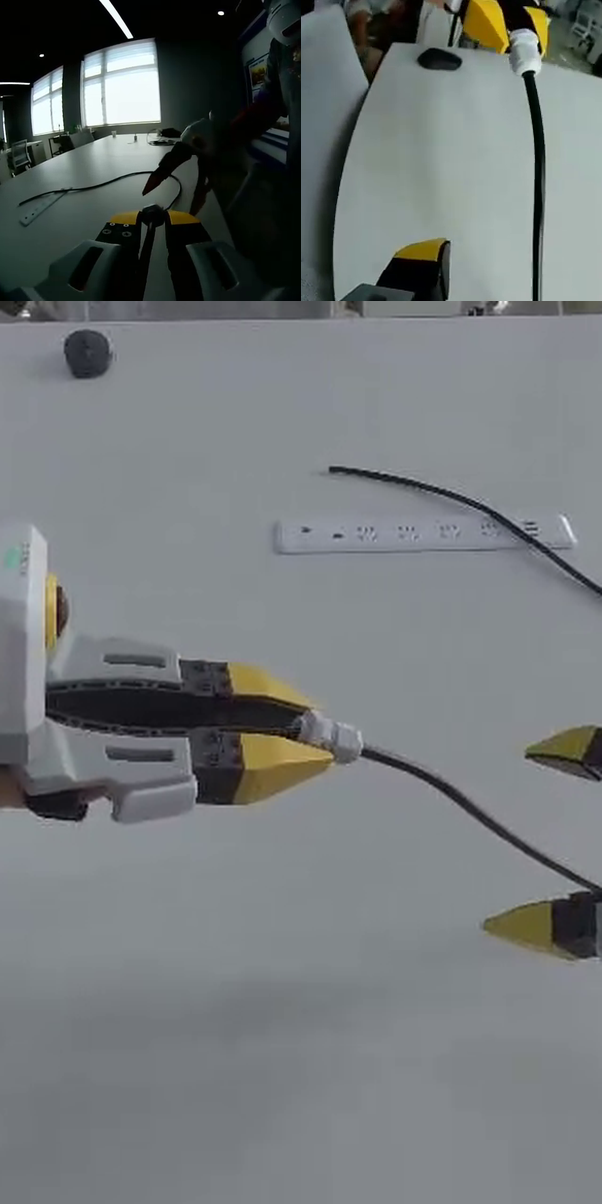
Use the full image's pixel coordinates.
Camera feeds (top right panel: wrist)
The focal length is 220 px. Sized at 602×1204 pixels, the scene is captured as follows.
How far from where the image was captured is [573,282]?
0.174m

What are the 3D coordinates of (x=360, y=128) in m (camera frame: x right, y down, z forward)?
(-0.137, -0.029, 0.302)

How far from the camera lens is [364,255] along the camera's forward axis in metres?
0.184

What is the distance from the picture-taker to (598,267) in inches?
7.22

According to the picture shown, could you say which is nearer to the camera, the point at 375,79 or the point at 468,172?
the point at 468,172

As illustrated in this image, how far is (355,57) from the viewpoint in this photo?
34.0 centimetres

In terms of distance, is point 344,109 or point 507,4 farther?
point 344,109

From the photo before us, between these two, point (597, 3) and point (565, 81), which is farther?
point (597, 3)

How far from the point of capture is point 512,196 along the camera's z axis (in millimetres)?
253

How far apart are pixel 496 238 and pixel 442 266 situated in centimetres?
14.4

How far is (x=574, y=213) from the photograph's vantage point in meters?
0.239

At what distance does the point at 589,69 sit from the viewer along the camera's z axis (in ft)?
9.899

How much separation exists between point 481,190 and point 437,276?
184 mm

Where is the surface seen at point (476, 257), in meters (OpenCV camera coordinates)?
(0.019, 0.105, 0.197)

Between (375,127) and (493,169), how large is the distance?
178mm

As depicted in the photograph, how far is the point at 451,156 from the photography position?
289 mm

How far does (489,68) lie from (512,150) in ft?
0.900
